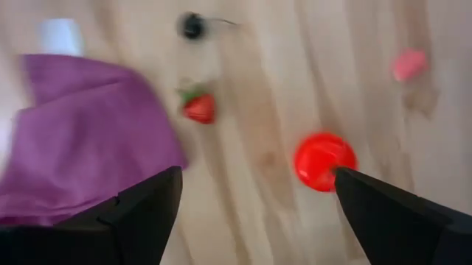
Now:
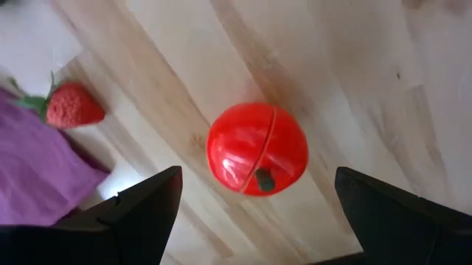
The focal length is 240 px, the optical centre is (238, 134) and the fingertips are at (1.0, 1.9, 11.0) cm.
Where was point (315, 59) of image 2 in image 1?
[356, 120]
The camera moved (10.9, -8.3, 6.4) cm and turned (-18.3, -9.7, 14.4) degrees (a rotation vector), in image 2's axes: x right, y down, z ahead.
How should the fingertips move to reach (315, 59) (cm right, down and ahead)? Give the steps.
In image 1: (356, 120)
Lens distortion: small
Without the rotation = (356, 120) rotated by (18.3, 9.7, -14.4) degrees = (407, -10)
Parallax in x = 407 - 315 = 92 px
Pixels from centre = 407 - 238 = 169 px
Depth = (focal length * move right - pixels from centre * move ahead) / parallax = (240 * 10.9 - 169 * 6.4) / 92 = (2616 - 1081.6) / 92 = 1534.4 / 92 = 16.7 cm
Right of the camera = (x - centre x) * depth / focal length = (315 - 238) * 16.7 / 240 = 5.4 cm
Down from the camera = (y - centre y) * depth / focal length = (59 - 134) * 16.7 / 240 = -5.2 cm
From the fingertips = (right, down, depth) - fingertips = (5.4, -5.2, 16.7) - (1.0, 1.9, 11.0) = (4.4, -7.1, 5.7) cm
Between the fingers? no
